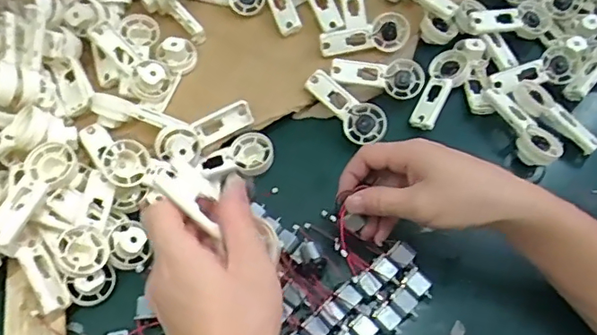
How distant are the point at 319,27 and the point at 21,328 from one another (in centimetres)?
39.5

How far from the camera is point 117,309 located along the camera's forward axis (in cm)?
43.8

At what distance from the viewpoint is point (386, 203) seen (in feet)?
1.333

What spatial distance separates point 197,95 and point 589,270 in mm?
377

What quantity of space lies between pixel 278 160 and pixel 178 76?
13.0 cm

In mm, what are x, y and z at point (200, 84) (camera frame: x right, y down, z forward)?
(-100, -84, 544)

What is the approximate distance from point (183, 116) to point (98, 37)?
110 millimetres

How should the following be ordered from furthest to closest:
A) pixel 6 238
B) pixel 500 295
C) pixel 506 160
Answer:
pixel 506 160
pixel 500 295
pixel 6 238

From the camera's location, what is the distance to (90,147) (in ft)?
1.598

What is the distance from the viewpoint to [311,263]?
44.2 centimetres

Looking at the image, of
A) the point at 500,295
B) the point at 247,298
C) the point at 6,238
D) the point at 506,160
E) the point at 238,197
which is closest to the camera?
the point at 247,298

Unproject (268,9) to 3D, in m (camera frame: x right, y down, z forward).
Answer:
(-0.033, -0.172, 0.583)

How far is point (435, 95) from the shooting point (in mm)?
538

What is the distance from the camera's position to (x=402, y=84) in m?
0.541

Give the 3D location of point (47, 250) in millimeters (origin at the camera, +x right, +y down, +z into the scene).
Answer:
(-208, 69, 446)

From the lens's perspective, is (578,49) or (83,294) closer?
(83,294)

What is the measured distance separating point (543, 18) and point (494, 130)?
0.152 meters

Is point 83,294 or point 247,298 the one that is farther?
point 83,294

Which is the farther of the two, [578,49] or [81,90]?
[578,49]

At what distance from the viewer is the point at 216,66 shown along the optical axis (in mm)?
550

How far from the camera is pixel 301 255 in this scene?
453 millimetres

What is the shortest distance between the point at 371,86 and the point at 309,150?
9.1 cm

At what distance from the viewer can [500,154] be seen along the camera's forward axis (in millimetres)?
538
